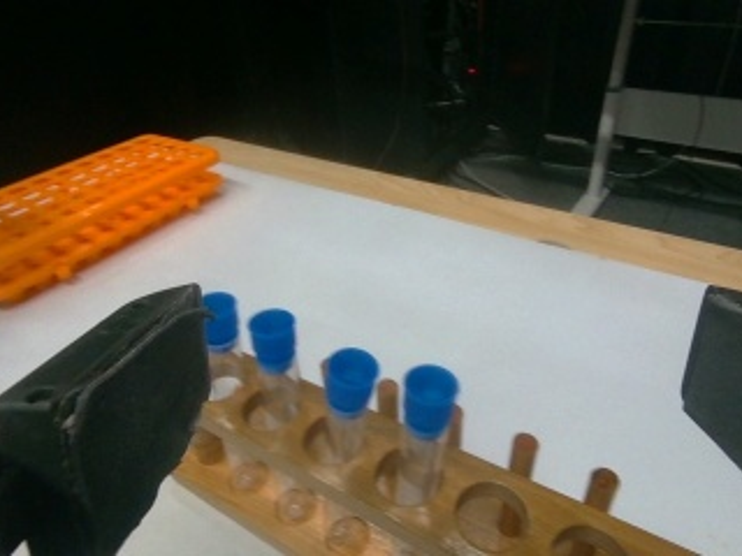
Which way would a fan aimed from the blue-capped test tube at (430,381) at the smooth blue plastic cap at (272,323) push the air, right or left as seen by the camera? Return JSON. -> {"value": "left"}
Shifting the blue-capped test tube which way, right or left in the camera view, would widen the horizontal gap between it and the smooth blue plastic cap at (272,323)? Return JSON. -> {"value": "right"}
